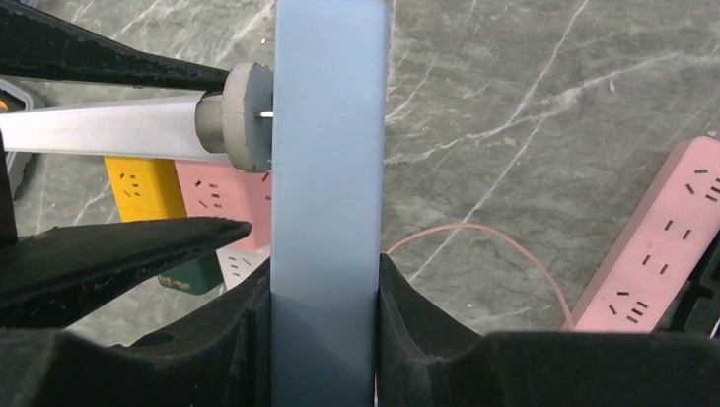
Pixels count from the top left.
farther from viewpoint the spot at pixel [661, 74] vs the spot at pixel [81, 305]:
the spot at pixel [661, 74]
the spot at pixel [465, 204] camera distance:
35.2cm
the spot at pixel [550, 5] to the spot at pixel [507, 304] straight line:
23.8cm
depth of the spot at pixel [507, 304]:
34.7cm
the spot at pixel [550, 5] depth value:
33.7cm
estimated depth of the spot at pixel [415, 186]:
35.9cm
